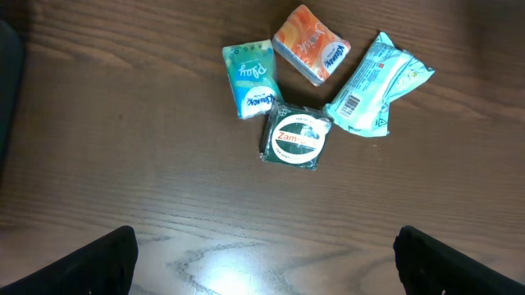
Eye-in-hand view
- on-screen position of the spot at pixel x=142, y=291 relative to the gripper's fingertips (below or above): below
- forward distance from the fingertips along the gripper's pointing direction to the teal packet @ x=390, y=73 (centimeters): 22.6
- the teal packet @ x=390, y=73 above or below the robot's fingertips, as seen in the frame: above
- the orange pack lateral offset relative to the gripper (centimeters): right by 5.3
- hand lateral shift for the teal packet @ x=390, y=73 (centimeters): right by 13.8
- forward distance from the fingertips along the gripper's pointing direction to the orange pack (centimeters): 23.0
